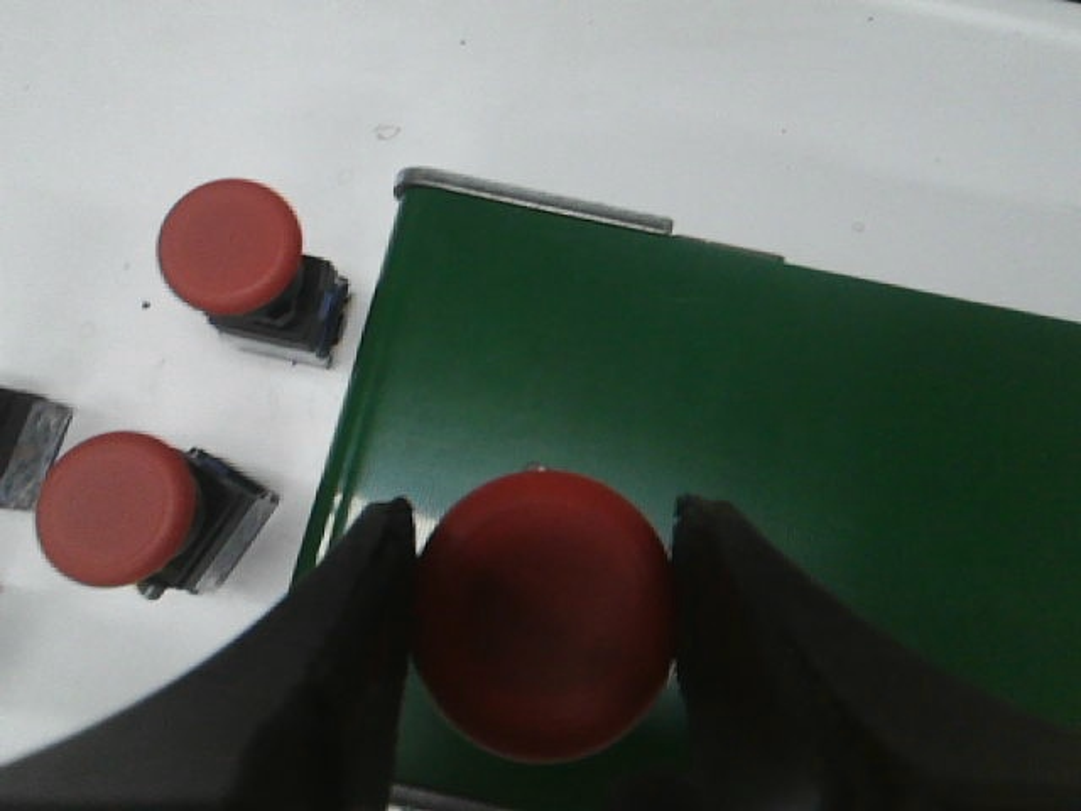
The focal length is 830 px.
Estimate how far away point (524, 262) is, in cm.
23.3
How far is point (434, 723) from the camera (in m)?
0.203
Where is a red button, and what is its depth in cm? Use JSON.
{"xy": [230, 235], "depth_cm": 22.5}
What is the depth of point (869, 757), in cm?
5.6
